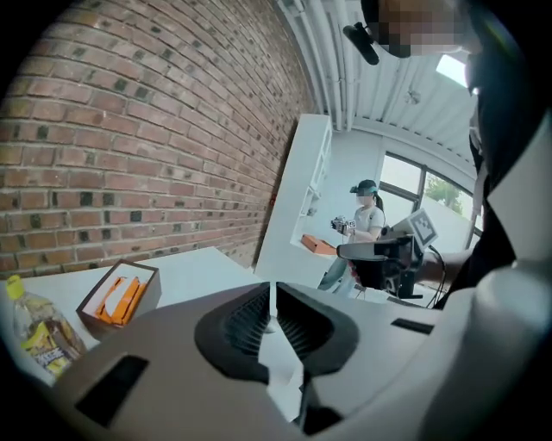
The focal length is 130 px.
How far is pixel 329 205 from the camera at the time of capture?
80.00 inches

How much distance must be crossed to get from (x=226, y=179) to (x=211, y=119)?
1.006ft

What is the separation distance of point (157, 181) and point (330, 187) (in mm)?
2157

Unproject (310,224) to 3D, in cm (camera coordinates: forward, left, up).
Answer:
(214.1, -58.7, -7.2)

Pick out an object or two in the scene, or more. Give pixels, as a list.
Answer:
- person (367, 214)

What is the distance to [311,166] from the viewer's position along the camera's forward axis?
3.221 feet

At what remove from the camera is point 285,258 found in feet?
3.663

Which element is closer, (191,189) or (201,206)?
(191,189)

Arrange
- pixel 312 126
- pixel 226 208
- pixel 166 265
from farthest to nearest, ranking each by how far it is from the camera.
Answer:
pixel 312 126, pixel 226 208, pixel 166 265

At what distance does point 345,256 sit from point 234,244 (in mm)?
837

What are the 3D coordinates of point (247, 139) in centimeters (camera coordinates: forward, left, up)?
(67.6, 16.3, 46.7)

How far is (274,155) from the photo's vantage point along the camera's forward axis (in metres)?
0.985

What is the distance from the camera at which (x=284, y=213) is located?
110.1cm

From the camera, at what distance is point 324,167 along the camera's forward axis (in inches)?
53.69

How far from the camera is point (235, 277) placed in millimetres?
492

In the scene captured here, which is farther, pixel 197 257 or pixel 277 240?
pixel 277 240

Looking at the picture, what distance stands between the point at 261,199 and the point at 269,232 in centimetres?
31.0

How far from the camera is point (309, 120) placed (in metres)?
0.954
